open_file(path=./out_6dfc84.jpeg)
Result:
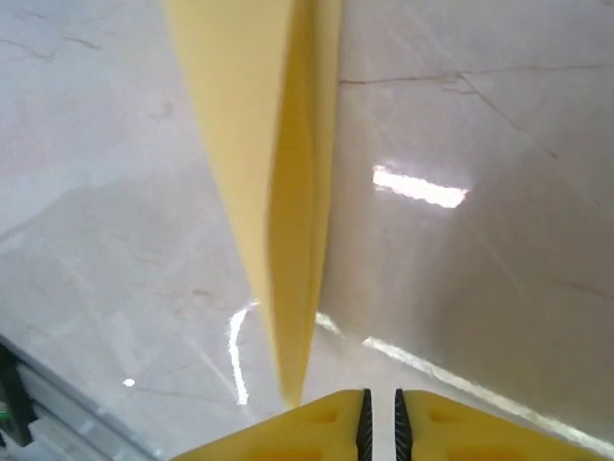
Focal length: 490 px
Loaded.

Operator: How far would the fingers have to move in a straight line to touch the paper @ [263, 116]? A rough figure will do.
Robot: Around 6cm, I'd say.
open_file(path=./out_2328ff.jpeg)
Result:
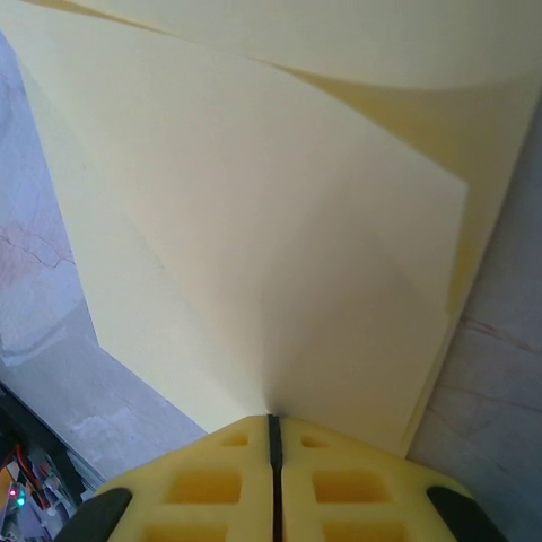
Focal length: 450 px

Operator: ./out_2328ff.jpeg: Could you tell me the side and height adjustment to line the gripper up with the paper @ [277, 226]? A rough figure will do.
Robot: Move 0cm to the left and 5cm up to align with the paper @ [277, 226].
